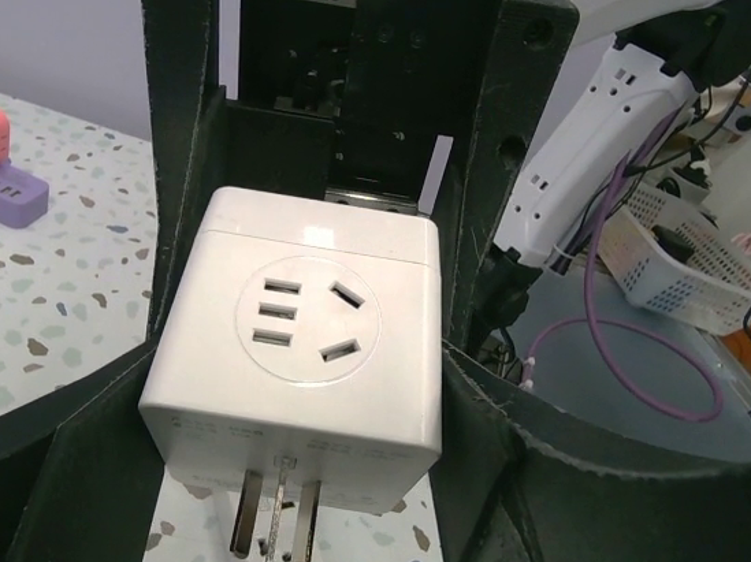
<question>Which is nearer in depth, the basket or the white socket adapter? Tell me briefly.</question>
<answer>The white socket adapter is in front.</answer>
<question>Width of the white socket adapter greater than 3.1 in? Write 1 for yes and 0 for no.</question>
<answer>0</answer>
